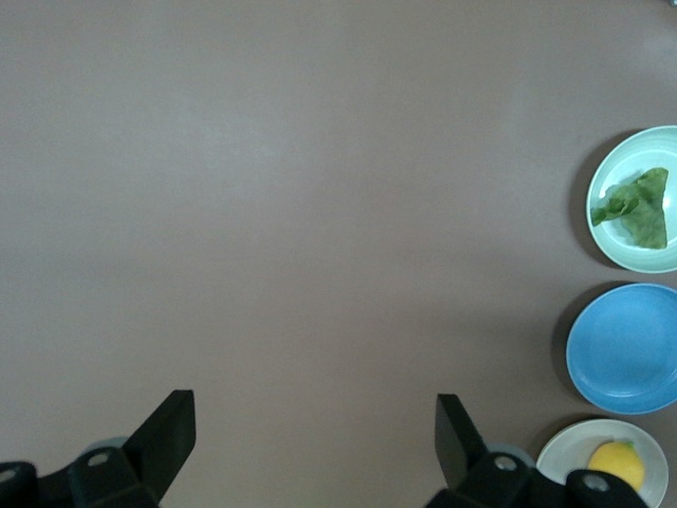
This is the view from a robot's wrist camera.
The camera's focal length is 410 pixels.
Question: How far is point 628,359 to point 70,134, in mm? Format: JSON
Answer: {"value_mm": 876}

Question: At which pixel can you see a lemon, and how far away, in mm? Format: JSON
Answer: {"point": [617, 464], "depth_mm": 585}

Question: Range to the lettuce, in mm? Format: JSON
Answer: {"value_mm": 552}

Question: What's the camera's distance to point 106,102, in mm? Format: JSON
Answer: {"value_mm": 579}

